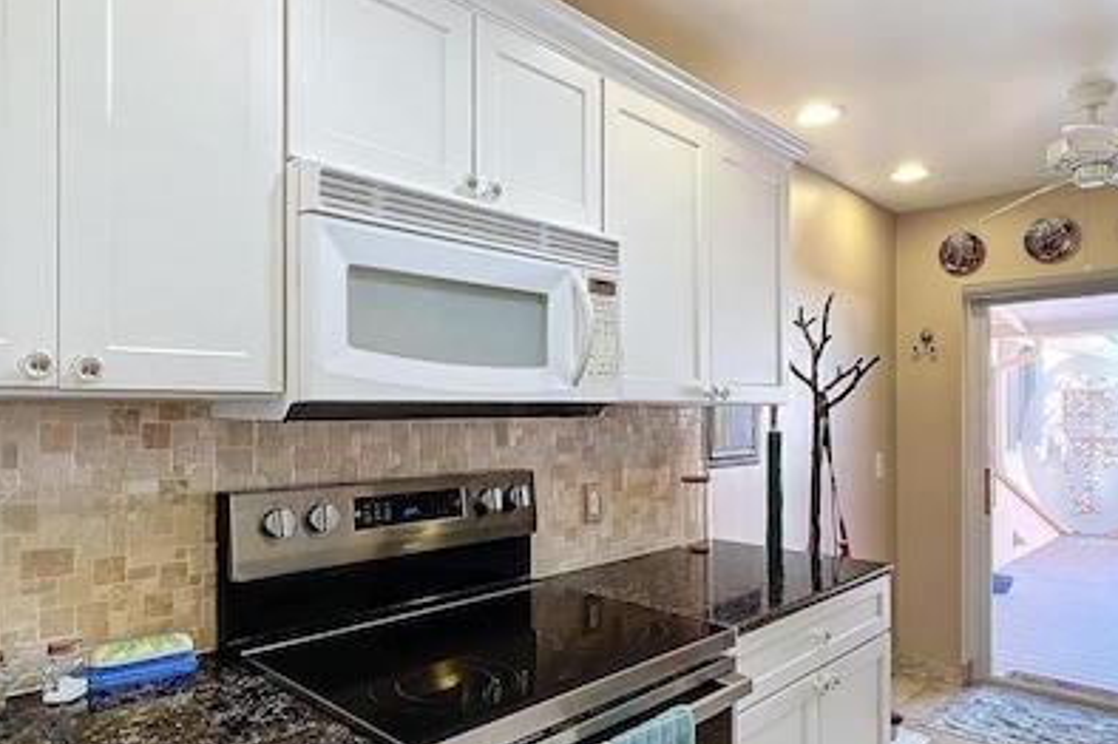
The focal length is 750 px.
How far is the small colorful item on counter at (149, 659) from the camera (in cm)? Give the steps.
Edge pixels: (87, 671), (196, 652)
Physical size ~ 20.3 cm
Size in the image = sqrt((196 - 87)**2 + (671 - 652)**2) = 111 px
Distance = focal length * physical size / size in the image = 750 * 20.3 / 111 = 137.2 cm
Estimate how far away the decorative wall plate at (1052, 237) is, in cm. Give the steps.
Edge pixels: (1022, 239), (1081, 239)
Physical size ~ 29.0 cm
Size in the image = 1081 - 1022 = 59 px
Distance = focal length * physical size / size in the image = 750 * 29.0 / 59 = 368.6 cm
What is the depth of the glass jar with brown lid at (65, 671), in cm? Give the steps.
Edge pixels: (65, 636), (65, 705)
Physical size ~ 11.9 cm
Size in the image = 705 - 636 = 69 px
Distance = focal length * physical size / size in the image = 750 * 11.9 / 69 = 129.3 cm
